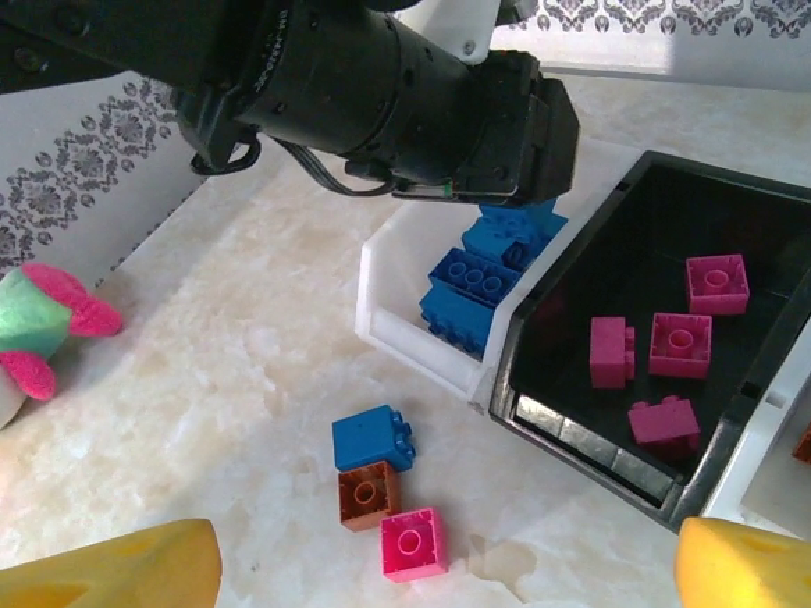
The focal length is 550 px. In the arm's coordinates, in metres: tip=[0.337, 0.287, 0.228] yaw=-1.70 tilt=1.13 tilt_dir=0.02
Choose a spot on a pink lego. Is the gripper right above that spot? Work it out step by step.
Pink lego: at (413, 544)
Where the gripper would land: below the image
Offset right in the image: about -0.081 m
Offset up in the image: about 0.066 m
Image right, in the arm's axes = (cos(yaw), sin(yaw)) = (cos(-1.70), sin(-1.70)) = (-0.129, -0.992)
Image up, in the arm's axes = (-sin(yaw), cos(yaw)) = (0.992, -0.129)
Move = offset right * image right + offset up * image up = -0.081 * (-0.129, -0.992) + 0.066 * (0.992, -0.129) = (0.076, 0.072) m
Target = tip + move = (0.337, 0.287) + (0.076, 0.072) = (0.413, 0.359) m
Length of the move = sqrt(0.076^2 + 0.072^2) = 0.105 m
Lined up (within 0.02 m)? 0.105 >= 0.02, so no
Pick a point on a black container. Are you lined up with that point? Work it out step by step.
Black container: at (654, 475)
Where the gripper would land: below the image
Offset right in the image: about 0.049 m
Offset up in the image: about 0.078 m
Image right, in the arm's axes = (cos(yaw), sin(yaw)) = (cos(-1.70), sin(-1.70)) = (-0.129, -0.992)
Image up, in the arm's axes = (-sin(yaw), cos(yaw)) = (0.992, -0.129)
Move = offset right * image right + offset up * image up = 0.049 * (-0.129, -0.992) + 0.078 * (0.992, -0.129) = (0.071, -0.059) m
Target = tip + move = (0.337, 0.287) + (0.071, -0.059) = (0.408, 0.228) m
Length of the move = sqrt(0.071^2 + (-0.059)^2) = 0.092 m
Lined up (within 0.02 m)? 0.092 >= 0.02, so no
